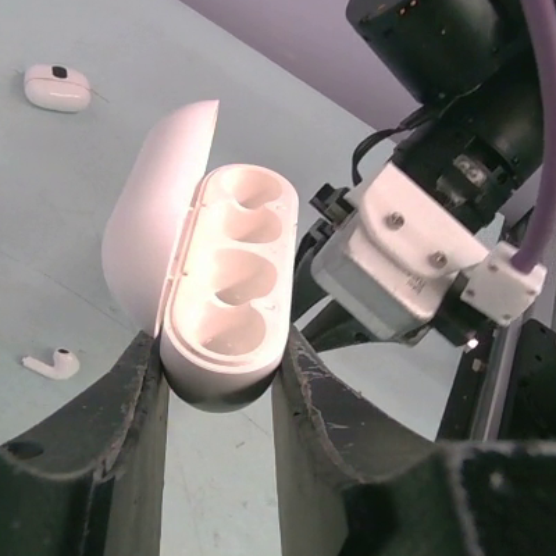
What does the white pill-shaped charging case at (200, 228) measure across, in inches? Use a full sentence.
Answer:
To grasp the white pill-shaped charging case at (200, 228), the gripper must open about 1.6 inches.
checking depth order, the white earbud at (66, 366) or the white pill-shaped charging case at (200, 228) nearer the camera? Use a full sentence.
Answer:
Looking at the white earbud at (66, 366) and the white pill-shaped charging case at (200, 228), what sits nearer the lens is the white pill-shaped charging case.
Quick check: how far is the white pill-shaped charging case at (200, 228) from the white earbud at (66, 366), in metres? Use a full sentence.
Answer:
From the white pill-shaped charging case at (200, 228) to the white earbud at (66, 366) it is 0.241 metres.
